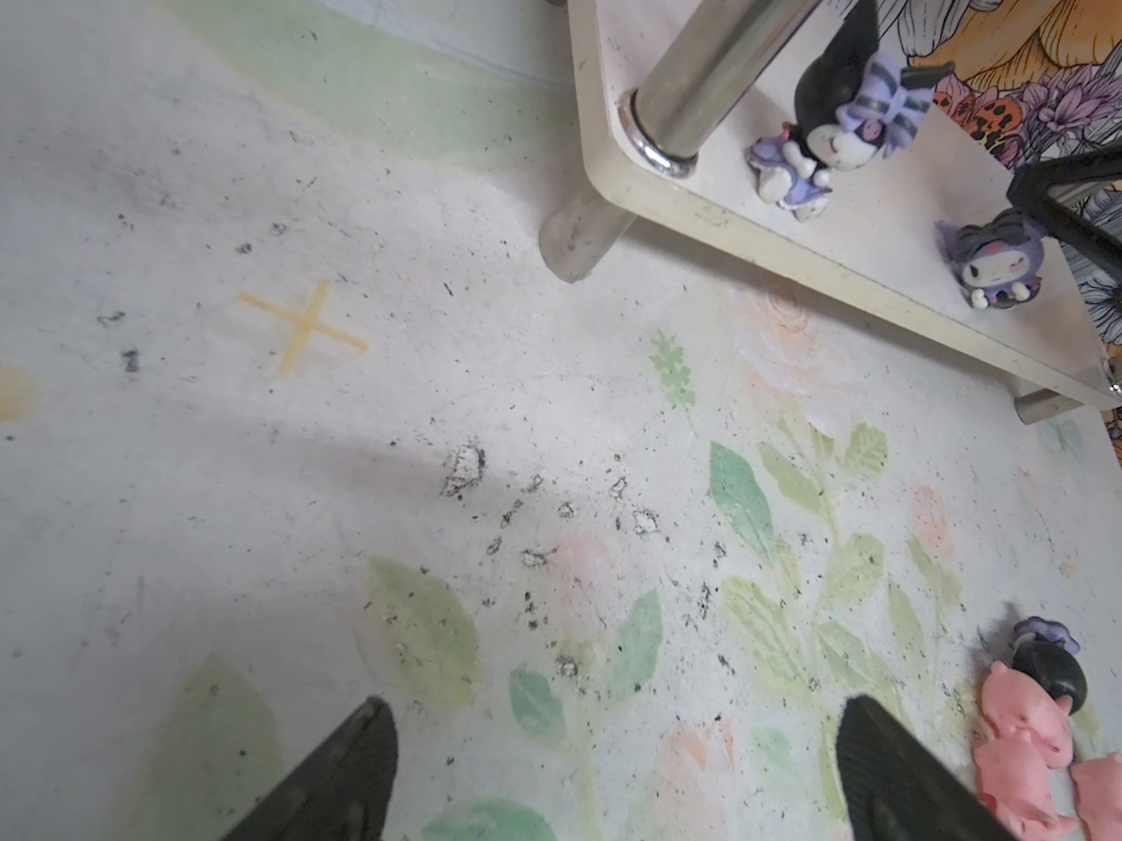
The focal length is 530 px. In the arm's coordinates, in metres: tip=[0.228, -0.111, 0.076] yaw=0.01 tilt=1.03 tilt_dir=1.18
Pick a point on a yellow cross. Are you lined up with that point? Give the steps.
Yellow cross: pixel (304, 319)
Spot straight below the gripper: (477, 727)
Error right in the image ≈ -0.064 m
Error up in the image ≈ 0.100 m
Image right, in the arm's axes = (cos(yaw), sin(yaw)) = (cos(0.01), sin(0.01)) = (1.000, 0.010)
Image up, in the arm's axes = (-sin(yaw), cos(yaw)) = (-0.010, 1.000)
Move = error right * image right + error up * image up = -0.064 * (1.000, 0.010) + 0.100 * (-0.010, 1.000) = (-0.065, 0.099) m
Target = tip + move = (0.228, -0.111) + (-0.065, 0.099) = (0.163, -0.012) m
Length of the move = sqrt((-0.065)^2 + 0.099^2) = 0.118 m
Lined up (within 0.02 m)? 0.118 >= 0.02, so no
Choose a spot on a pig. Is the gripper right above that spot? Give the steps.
Pig: pixel (1119, 835)
Spot straight below the gripper: (477, 727)
Error right in the image ≈ 0.364 m
Error up in the image ≈ -0.058 m
Image right, in the arm's axes = (cos(yaw), sin(yaw)) = (cos(0.01), sin(0.01)) = (1.000, 0.010)
Image up, in the arm's axes = (-sin(yaw), cos(yaw)) = (-0.010, 1.000)
Move = error right * image right + error up * image up = 0.364 * (1.000, 0.010) + (-0.058) * (-0.010, 1.000) = (0.365, -0.054) m
Target = tip + move = (0.228, -0.111) + (0.365, -0.054) = (0.593, -0.165) m
Length of the move = sqrt(0.365^2 + (-0.054)^2) = 0.369 m
Lined up (within 0.02 m)? 0.369 >= 0.02, so no
